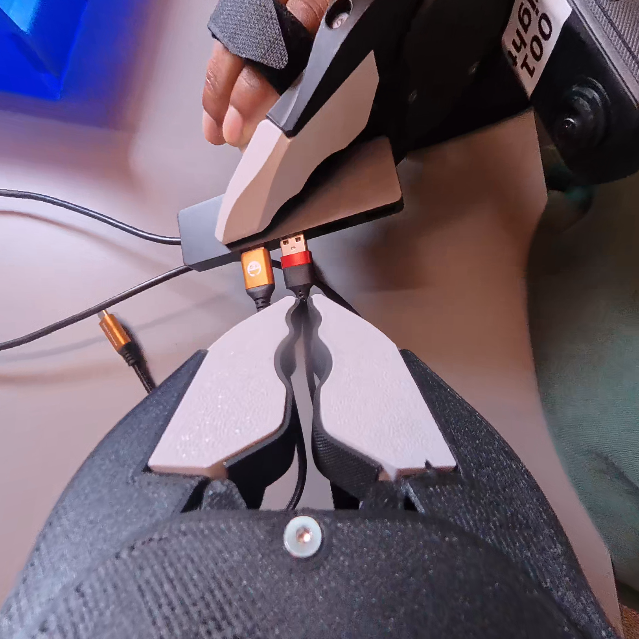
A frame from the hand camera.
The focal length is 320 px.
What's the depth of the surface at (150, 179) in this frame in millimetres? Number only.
209
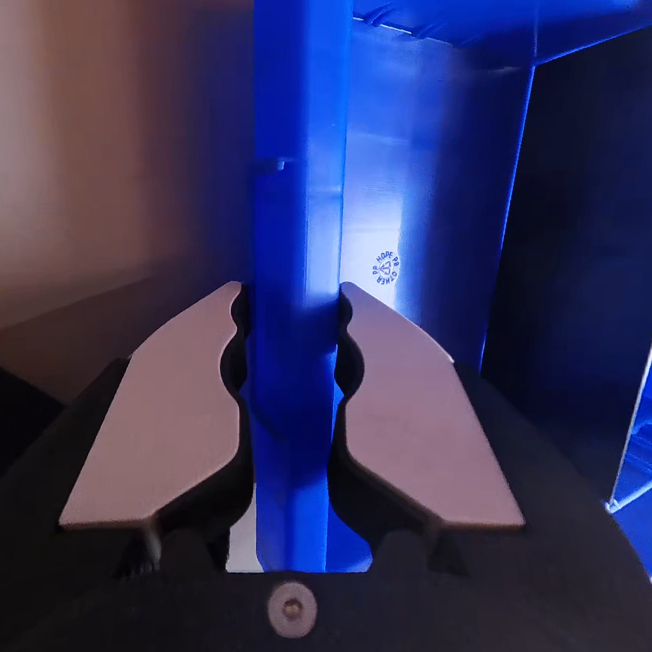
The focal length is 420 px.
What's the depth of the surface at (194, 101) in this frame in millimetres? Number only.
129
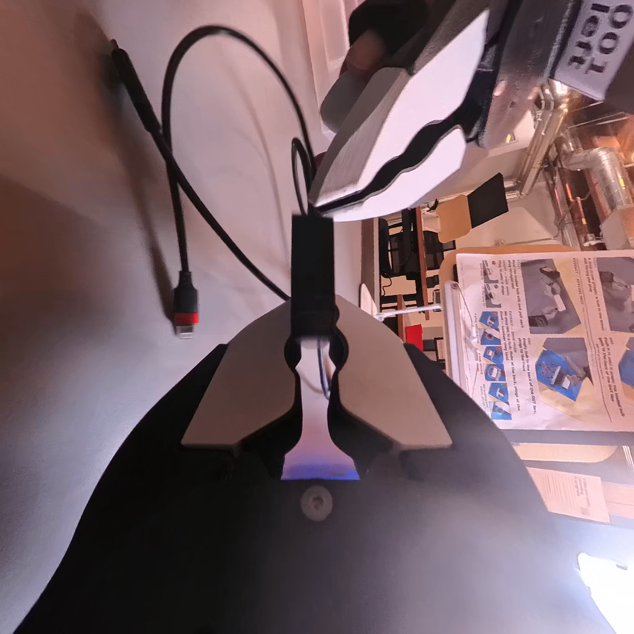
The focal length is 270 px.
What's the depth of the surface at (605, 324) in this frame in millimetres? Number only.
420
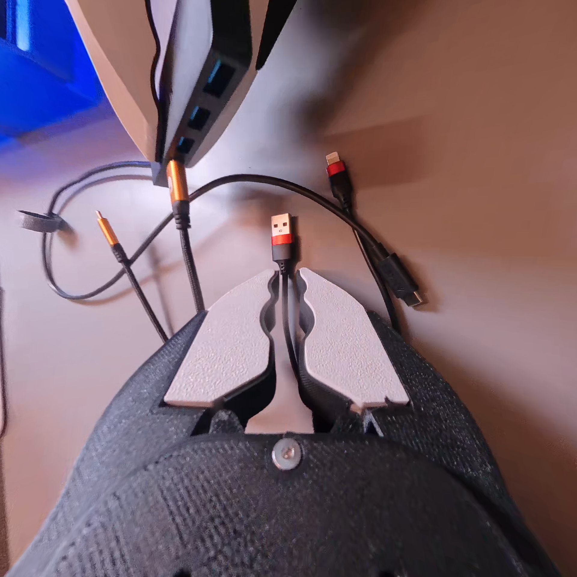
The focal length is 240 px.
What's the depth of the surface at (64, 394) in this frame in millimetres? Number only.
228
